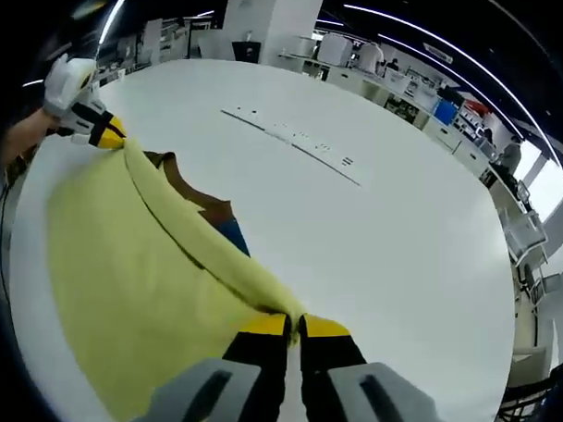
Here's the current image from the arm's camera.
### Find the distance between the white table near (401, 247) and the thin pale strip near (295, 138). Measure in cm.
Best guess: 22.2 cm.

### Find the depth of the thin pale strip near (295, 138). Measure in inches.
That's 11.7 in.

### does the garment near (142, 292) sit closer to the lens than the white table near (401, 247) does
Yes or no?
Yes.

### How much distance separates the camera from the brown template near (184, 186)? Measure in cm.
It's about 18.9 cm away.

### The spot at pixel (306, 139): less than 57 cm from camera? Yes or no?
Yes.

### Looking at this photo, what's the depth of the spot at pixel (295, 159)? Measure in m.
Looks like 0.257 m.

